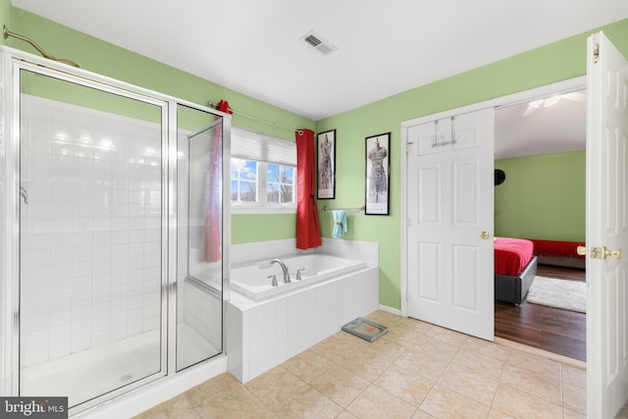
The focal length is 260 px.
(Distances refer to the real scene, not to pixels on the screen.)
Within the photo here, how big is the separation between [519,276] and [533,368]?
1.45 metres

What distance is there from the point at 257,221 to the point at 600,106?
9.25ft

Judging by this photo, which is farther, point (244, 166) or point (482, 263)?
point (244, 166)

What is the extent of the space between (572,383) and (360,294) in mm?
1624

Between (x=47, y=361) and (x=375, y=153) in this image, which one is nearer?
(x=47, y=361)

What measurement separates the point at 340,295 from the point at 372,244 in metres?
0.82

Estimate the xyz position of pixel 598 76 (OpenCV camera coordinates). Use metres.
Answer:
(1.41, -0.66, 1.28)

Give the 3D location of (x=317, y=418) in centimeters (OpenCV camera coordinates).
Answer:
(2, 118, 145)

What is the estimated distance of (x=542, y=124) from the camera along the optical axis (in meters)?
4.31

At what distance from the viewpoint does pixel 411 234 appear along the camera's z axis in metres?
2.75

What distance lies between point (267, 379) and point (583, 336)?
2770 millimetres

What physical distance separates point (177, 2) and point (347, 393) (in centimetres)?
268

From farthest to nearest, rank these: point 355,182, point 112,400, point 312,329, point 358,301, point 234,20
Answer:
1. point 355,182
2. point 358,301
3. point 312,329
4. point 234,20
5. point 112,400

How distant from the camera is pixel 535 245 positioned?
17.1 ft

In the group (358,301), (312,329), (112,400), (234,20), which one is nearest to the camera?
(112,400)

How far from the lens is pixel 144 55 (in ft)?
7.05

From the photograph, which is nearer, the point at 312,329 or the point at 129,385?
the point at 129,385

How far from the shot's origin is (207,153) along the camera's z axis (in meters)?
2.04

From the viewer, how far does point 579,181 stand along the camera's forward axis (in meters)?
5.15

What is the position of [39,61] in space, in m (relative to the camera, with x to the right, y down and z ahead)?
(-1.31, -0.71, 1.24)

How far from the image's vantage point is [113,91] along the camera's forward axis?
5.04 ft

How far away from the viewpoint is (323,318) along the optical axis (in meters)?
2.33

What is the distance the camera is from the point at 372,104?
3.08 meters
